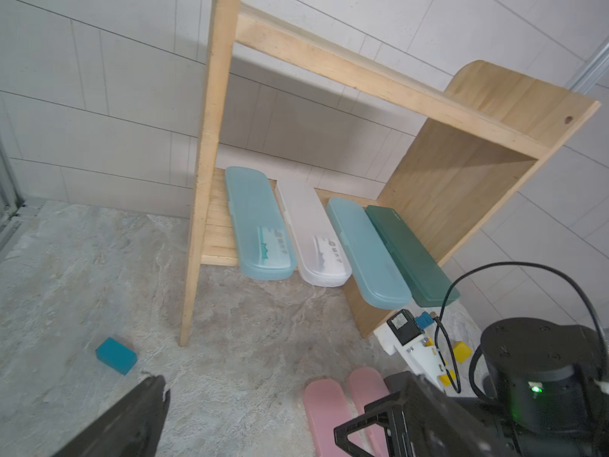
Along the direction of approach, how far does the teal case seen at (267, 259) lie ahead of the tips?
(A) 12.9 cm
(B) 19.9 cm
B
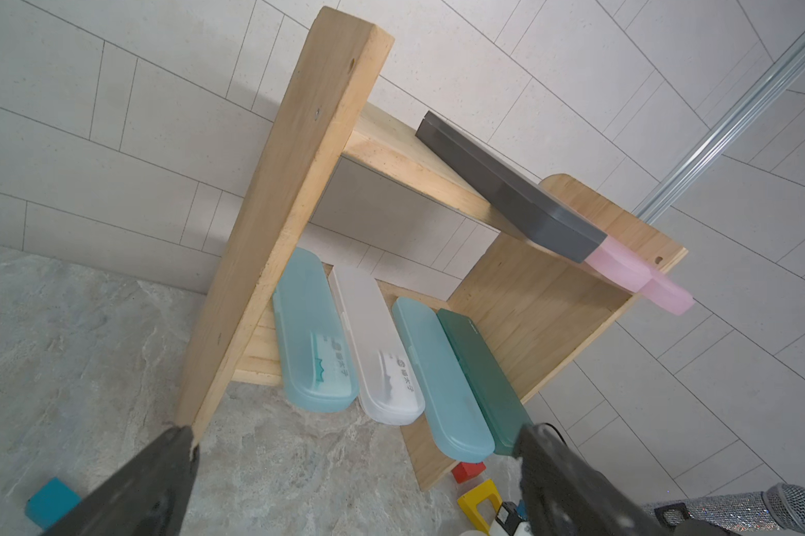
Along the direction of approach, how far does the teal case seen at (314, 354) lie ahead of the tips?
(A) 31.7 cm
(B) 18.7 cm
B
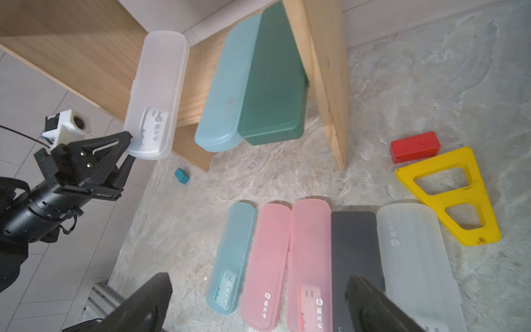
Along the direction of approach, how far does the light teal case seen at (224, 291) lie ahead of the tips?
(A) 19.0 cm
(B) 10.6 cm
A
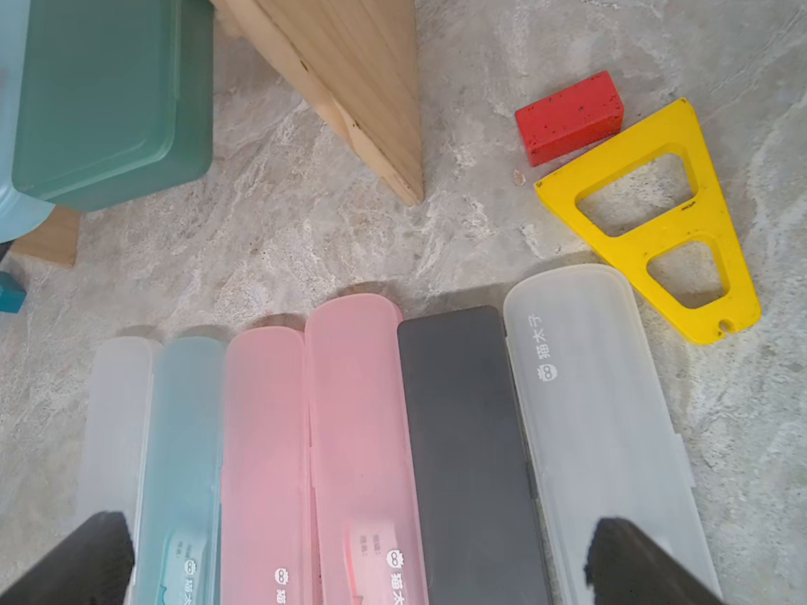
Along the direction of approach, how far does the red block seen at (577, 115) lie ahead of the tips?
(A) 44.1 cm
(B) 25.0 cm
B
